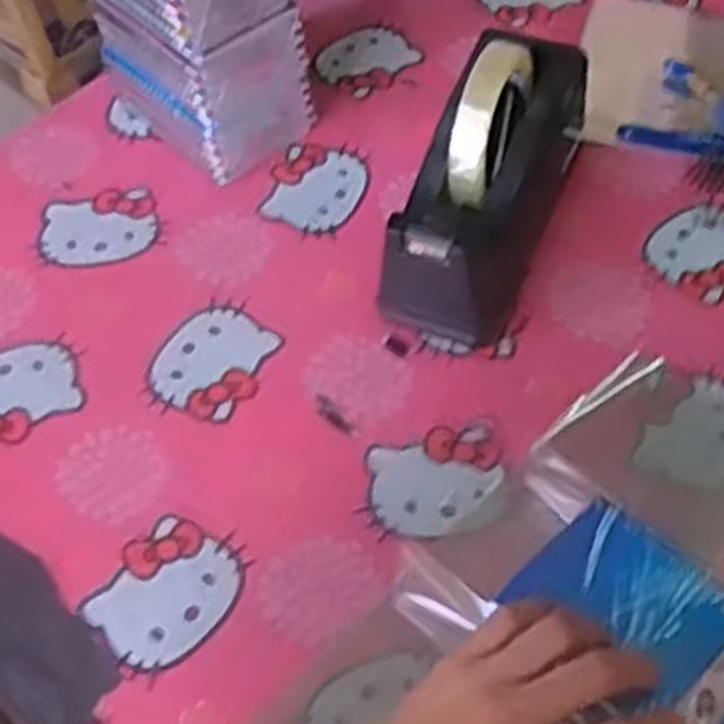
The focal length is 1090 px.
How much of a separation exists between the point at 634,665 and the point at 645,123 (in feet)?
1.478

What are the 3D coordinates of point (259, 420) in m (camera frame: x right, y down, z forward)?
(-0.062, 0.036, 0.683)

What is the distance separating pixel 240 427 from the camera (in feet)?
2.241

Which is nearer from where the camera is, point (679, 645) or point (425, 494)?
point (679, 645)

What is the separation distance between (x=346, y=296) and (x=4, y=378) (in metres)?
0.224

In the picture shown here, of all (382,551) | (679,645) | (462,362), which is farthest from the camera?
(462,362)

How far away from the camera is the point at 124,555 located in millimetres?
638

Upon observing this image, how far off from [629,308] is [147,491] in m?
0.322

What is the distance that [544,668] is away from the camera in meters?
0.469

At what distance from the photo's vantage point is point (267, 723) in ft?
1.889

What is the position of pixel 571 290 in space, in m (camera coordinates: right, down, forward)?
(0.138, -0.047, 0.709)

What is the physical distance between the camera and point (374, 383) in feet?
2.251

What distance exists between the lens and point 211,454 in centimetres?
67.1

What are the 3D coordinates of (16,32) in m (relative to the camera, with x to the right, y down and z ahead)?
(-0.656, -0.628, 2.103)

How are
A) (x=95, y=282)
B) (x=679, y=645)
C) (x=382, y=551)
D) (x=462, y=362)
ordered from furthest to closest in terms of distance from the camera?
(x=95, y=282) > (x=462, y=362) > (x=382, y=551) > (x=679, y=645)

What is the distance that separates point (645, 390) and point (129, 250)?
37.2 cm

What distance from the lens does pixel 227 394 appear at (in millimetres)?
697

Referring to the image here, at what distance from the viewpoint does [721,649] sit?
1.639ft

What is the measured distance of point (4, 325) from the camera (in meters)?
0.742

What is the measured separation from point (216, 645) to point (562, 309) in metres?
0.295

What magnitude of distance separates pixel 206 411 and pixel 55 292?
0.498 feet

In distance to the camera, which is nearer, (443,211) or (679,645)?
(679,645)

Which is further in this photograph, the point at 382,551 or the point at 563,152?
the point at 563,152
